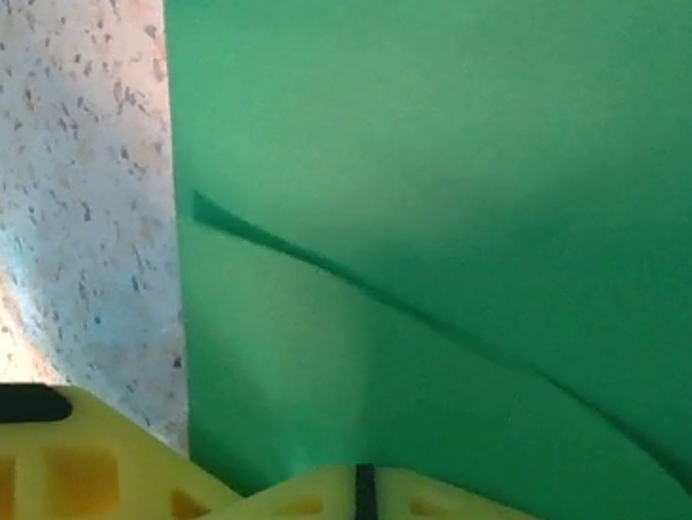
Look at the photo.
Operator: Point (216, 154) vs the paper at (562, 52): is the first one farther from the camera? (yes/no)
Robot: Yes.
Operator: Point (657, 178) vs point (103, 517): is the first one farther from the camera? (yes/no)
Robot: No.
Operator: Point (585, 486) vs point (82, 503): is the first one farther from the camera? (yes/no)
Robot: No.
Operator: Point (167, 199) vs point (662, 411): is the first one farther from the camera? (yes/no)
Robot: Yes.
